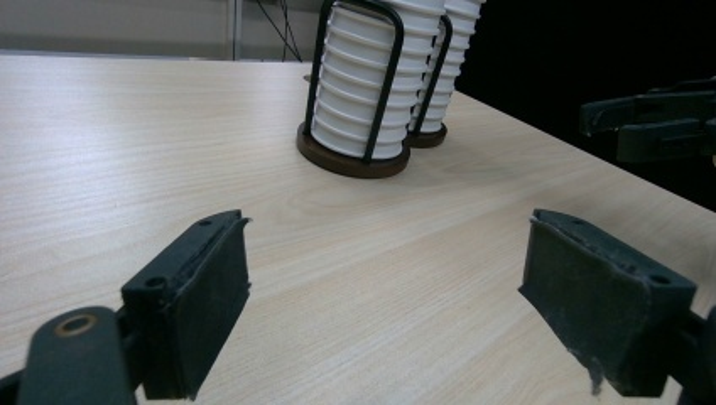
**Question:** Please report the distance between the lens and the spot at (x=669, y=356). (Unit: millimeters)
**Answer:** 67 millimeters

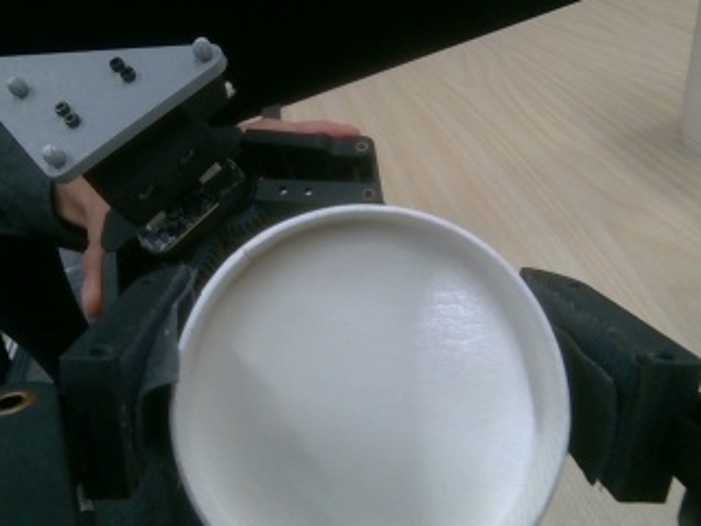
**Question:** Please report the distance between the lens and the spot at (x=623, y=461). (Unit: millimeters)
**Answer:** 75 millimeters

